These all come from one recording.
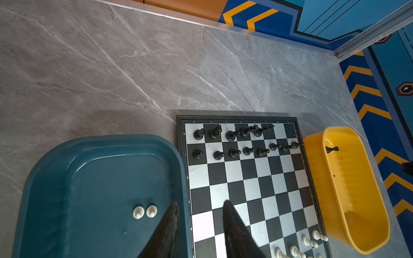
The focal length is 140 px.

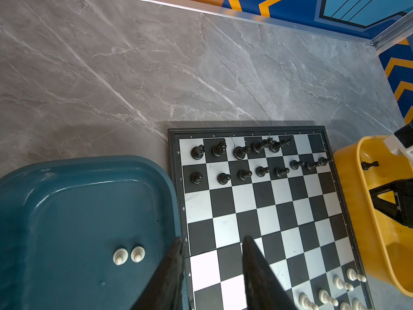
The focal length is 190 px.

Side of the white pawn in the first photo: right.
